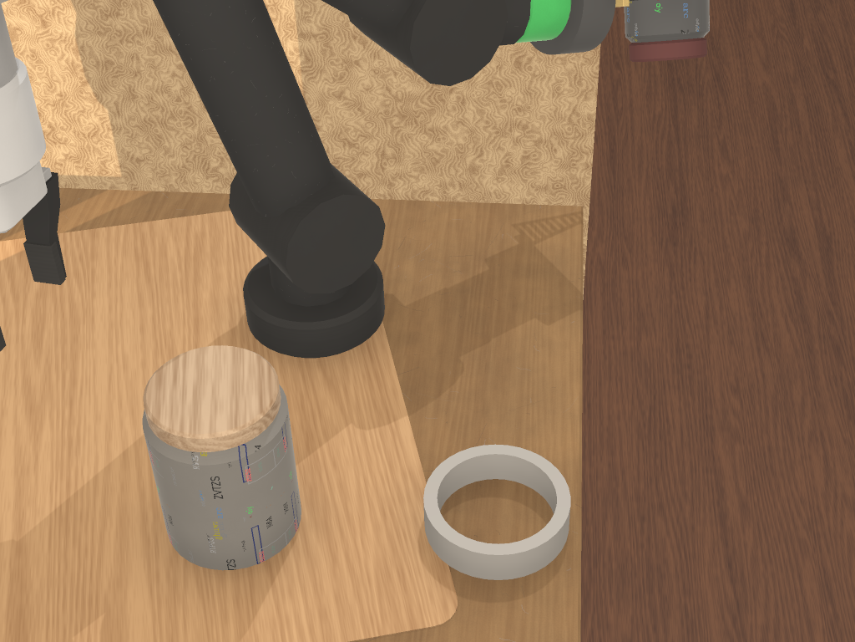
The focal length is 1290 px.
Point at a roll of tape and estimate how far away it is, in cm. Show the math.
Pixel: (493, 554)
Edge pixels: (424, 512), (569, 512)
Size in the image = 569 - 424 = 145 px
True size: about 9.1 cm
Depth = focal length * true size / size in the image = 1290 * 9.1 / 145 = 81.0 cm
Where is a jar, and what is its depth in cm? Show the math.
Pixel: (666, 29)
Edge pixels: (625, 30), (709, 30)
Size in the image = 709 - 625 = 84 px
True size: about 6.4 cm
Depth = focal length * true size / size in the image = 1290 * 6.4 / 84 = 98.3 cm
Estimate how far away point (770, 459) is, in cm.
180.0
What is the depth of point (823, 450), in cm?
181.1
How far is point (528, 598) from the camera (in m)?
0.791
